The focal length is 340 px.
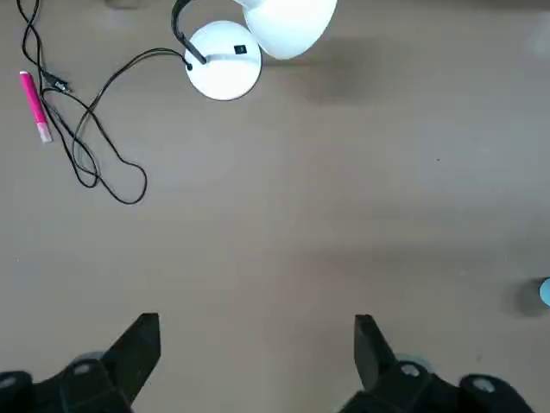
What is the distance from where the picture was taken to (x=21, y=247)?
65.4 centimetres

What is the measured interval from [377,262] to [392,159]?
19.6cm

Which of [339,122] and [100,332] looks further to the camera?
[100,332]

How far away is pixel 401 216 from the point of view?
24.86 inches

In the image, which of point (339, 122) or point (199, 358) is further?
point (199, 358)

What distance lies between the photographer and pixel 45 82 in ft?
2.052

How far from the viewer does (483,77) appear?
1.992 ft

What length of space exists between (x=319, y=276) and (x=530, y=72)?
53.8 cm

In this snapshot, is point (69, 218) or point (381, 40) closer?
point (381, 40)

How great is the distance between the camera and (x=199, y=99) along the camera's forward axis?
623 mm

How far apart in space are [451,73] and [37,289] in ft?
2.934

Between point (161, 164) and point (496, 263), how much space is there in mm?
665

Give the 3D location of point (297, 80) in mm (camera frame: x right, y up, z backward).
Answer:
(41, 231, -617)

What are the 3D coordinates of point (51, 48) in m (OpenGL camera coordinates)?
(-0.414, 0.292, -0.622)

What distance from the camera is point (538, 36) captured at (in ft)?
1.966

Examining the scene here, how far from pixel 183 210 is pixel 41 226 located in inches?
11.11

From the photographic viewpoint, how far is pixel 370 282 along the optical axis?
64.3 centimetres

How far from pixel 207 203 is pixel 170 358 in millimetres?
322

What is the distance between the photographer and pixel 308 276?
0.645m

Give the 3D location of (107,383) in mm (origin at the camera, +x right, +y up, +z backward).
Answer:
(-45, -47, -89)

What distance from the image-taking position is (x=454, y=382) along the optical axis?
2.146 feet
